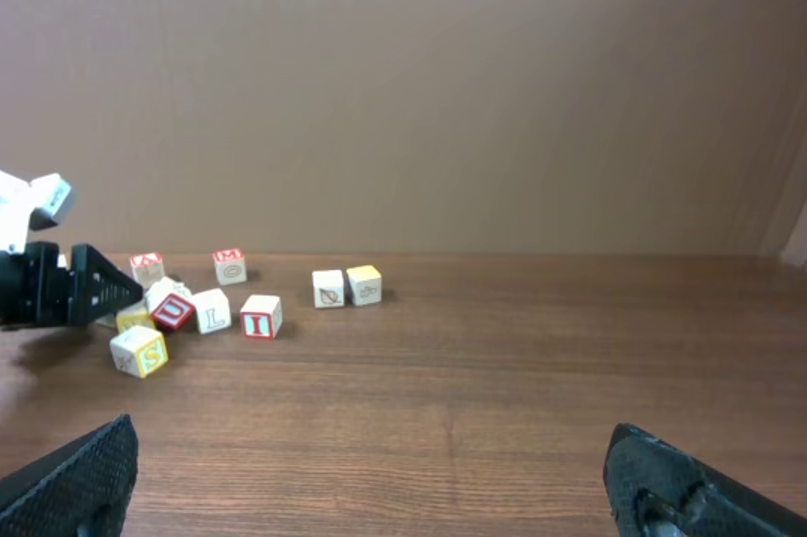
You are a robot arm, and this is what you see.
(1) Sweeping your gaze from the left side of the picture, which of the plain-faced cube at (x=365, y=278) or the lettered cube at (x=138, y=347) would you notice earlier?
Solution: the lettered cube
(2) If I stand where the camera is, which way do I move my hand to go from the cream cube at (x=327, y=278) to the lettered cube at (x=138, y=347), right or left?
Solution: left
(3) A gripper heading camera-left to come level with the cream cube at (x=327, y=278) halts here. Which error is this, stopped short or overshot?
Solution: stopped short
